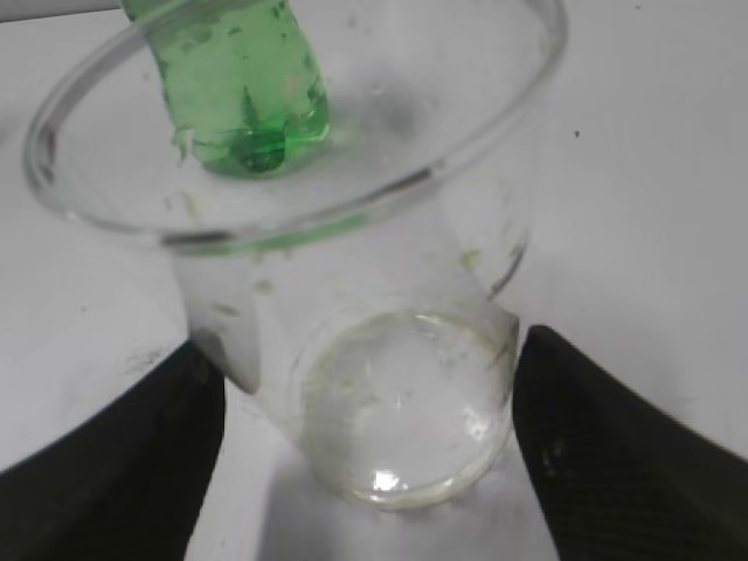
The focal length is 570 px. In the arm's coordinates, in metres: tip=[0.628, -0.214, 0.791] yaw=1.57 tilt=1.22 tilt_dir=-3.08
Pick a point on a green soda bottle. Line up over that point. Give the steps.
Green soda bottle: pixel (246, 98)
Going straight down, the gripper lands at: (384, 431)
Gap right in the image ~ -0.042 m
Gap up in the image ~ 0.114 m
Image right, in the arm's axes = (cos(yaw), sin(yaw)) = (cos(1.57), sin(1.57)) = (0.001, 1.000)
Image up, in the arm's axes = (-sin(yaw), cos(yaw)) = (-1.000, 0.001)
Move = gap right * image right + gap up * image up = -0.042 * (0.001, 1.000) + 0.114 * (-1.000, 0.001) = (-0.114, -0.042) m
New position = tip + move = (0.628, -0.214) + (-0.114, -0.042) = (0.514, -0.256) m
Distance to move = sqrt((-0.114)**2 + (-0.042)**2) = 0.121 m
Lined up before the move (within 0.02 m)? 0.121 >= 0.02, so no
